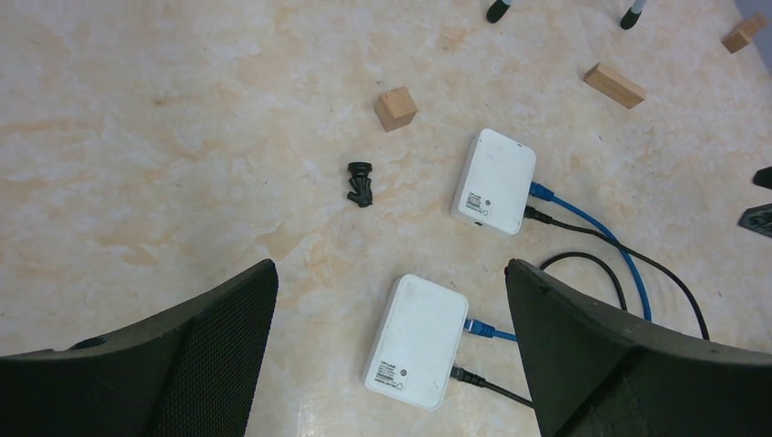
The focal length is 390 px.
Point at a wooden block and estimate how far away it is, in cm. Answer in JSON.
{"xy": [604, 79], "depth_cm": 49.1}
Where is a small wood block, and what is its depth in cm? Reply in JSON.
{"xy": [395, 105], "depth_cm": 38.9}
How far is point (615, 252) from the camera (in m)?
0.448
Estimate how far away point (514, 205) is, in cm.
40.4
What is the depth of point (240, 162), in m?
0.365
